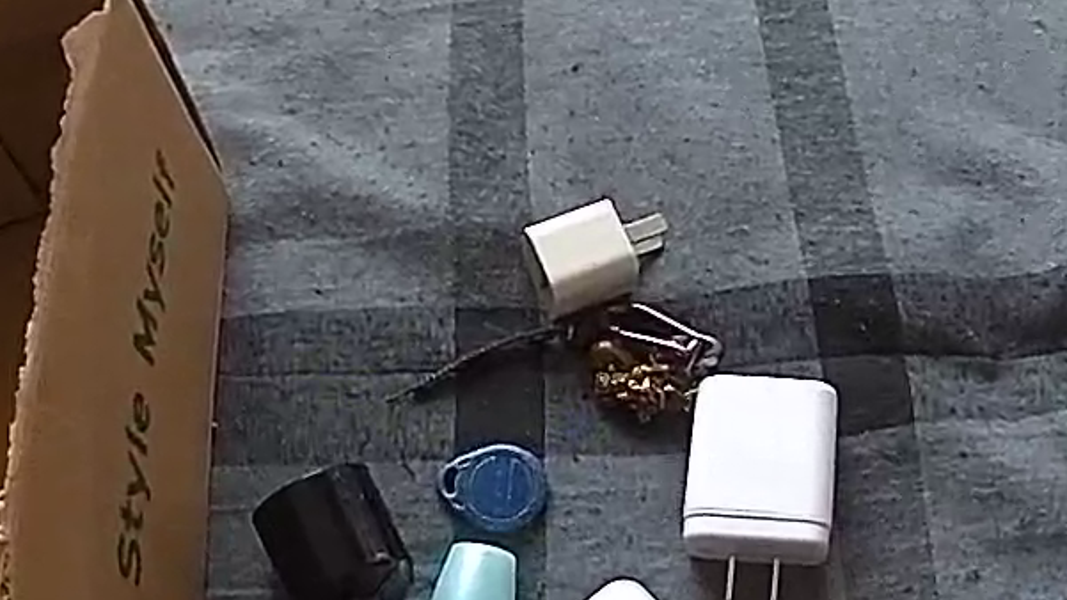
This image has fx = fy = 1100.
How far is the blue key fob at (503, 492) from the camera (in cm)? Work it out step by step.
True size ≈ 3.3 cm
Edges: (437, 492), (547, 492)
Size in the image = 547 - 437 = 110 px
Depth = focal length · true size / size in the image = 1100 · 3.3 / 110 = 33.0 cm
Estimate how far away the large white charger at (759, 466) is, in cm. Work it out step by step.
True size ≈ 5.4 cm
Edges: (756, 561), (763, 375)
Size in the image = √((763 - 756)² + (561 - 375)²) = 186 px
Depth = focal length · true size / size in the image = 1100 · 5.4 / 186 = 31.9 cm
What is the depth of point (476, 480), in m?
0.324
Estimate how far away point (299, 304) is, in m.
0.356
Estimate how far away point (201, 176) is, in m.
0.342
